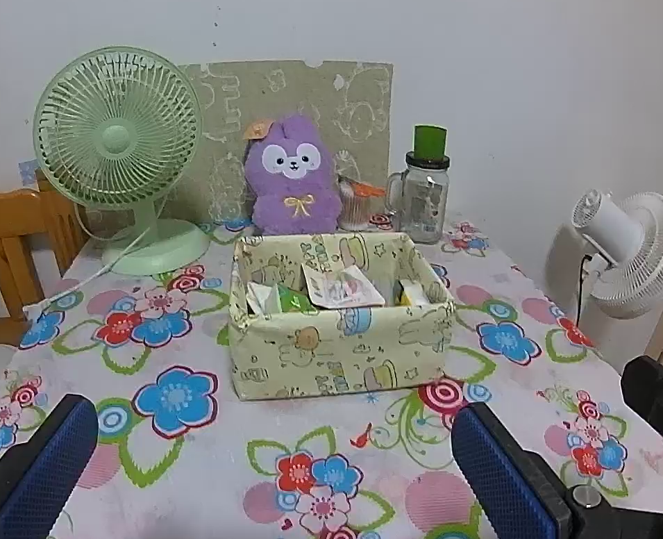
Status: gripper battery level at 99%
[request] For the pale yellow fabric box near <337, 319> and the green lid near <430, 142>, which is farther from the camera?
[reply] green lid
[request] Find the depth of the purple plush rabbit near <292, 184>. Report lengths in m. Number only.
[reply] 0.642
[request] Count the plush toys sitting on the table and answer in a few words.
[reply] One plush toy
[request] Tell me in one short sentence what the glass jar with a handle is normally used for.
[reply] It is normally used for holding drinks.
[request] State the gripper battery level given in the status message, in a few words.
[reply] 99%
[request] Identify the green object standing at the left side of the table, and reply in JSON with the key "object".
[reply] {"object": "electric fan"}
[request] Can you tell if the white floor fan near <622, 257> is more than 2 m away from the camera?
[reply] no
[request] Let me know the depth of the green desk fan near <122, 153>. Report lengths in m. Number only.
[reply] 0.456
